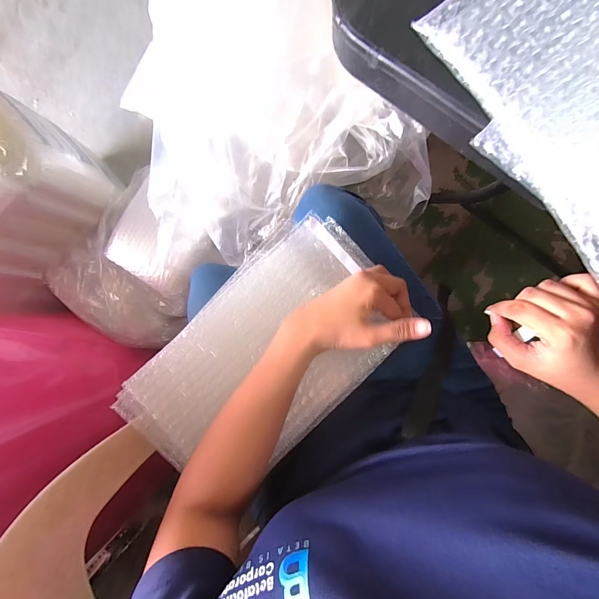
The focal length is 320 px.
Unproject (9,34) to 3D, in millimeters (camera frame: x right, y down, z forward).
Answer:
(-997, -910, 1093)

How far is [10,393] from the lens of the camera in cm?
50.2

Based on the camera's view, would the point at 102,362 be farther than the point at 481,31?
Yes

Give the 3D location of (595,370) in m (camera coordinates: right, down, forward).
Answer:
(0.255, 0.061, 0.274)

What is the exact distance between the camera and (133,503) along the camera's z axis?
34.8 centimetres

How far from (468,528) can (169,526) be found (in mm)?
237

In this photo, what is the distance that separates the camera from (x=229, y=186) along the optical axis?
2.198 ft

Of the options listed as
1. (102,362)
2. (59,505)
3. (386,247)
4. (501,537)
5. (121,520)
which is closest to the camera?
(501,537)

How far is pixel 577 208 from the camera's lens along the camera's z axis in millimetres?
170

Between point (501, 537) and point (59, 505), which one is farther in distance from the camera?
point (59, 505)

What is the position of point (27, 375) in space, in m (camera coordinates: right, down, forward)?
(-0.466, 0.131, 0.546)

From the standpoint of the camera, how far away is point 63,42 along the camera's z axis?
105.6 centimetres

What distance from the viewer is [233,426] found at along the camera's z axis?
0.994ft

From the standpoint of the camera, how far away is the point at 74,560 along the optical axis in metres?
0.287

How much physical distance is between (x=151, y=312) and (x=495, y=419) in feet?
2.469

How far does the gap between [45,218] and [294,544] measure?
0.874m

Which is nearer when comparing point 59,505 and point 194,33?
point 59,505

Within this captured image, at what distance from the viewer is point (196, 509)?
273mm

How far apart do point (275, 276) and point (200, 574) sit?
276mm

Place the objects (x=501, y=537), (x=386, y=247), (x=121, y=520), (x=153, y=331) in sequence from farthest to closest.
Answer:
(x=153, y=331) > (x=386, y=247) > (x=121, y=520) > (x=501, y=537)

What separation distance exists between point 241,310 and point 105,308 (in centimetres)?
60.5

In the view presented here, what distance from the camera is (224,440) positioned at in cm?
30.0

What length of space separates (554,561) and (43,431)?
648 mm
